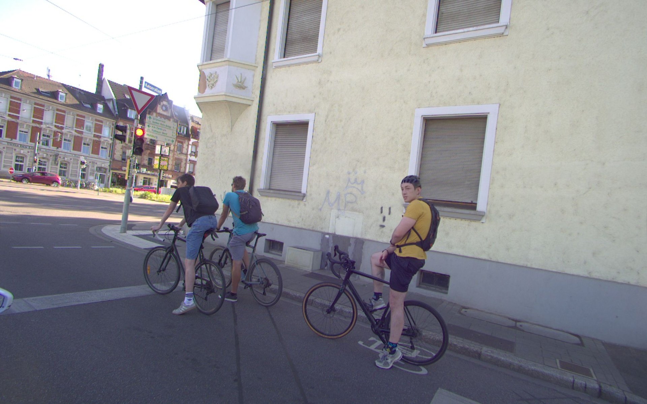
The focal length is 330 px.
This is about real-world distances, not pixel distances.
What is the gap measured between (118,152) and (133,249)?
56654 millimetres

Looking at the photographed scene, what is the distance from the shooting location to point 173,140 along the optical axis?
11.1 metres

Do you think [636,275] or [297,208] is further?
[297,208]

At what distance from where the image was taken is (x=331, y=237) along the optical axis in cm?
766

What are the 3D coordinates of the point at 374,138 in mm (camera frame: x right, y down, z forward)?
(1077, -1540, 7282)

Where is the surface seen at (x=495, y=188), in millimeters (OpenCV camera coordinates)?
(3086, -402, 6017)

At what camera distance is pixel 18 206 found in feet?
43.2

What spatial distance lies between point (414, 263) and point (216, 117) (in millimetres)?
8191

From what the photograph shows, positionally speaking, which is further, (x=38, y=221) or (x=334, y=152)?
(x=38, y=221)

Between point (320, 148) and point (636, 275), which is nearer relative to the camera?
point (636, 275)

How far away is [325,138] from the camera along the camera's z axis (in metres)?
7.92

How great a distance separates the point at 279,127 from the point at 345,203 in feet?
9.65

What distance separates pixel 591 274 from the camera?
17.2 feet

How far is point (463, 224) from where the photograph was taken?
6.26 meters

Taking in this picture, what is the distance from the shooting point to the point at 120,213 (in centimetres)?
1647

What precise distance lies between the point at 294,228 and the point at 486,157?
449 centimetres

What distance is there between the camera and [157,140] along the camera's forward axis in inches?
420

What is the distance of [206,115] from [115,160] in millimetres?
54703

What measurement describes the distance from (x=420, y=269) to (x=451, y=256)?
125 inches

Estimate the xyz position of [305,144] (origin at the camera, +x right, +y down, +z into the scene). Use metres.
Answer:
(-0.50, -1.62, 8.45)

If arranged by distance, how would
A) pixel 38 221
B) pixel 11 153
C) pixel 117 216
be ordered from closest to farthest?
pixel 38 221 < pixel 117 216 < pixel 11 153

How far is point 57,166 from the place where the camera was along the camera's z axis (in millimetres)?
48495

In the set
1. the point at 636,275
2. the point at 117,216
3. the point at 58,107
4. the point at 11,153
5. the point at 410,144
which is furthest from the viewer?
the point at 58,107
